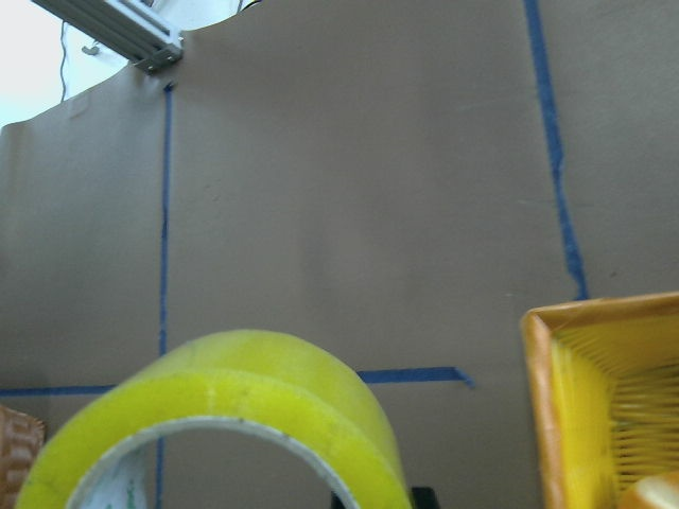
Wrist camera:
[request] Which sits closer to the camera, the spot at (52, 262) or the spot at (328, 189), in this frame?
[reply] spot at (328, 189)
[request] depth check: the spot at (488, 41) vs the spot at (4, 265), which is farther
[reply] spot at (4, 265)
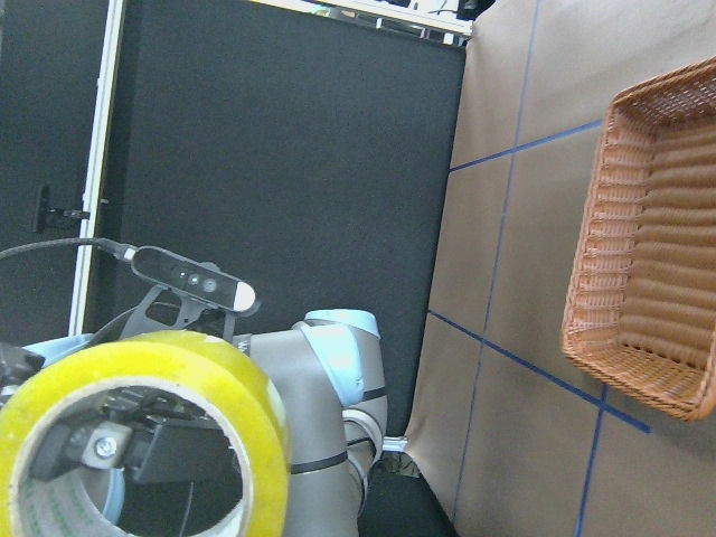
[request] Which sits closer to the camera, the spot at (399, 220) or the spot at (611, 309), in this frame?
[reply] spot at (611, 309)
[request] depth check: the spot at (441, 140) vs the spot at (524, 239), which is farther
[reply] spot at (441, 140)
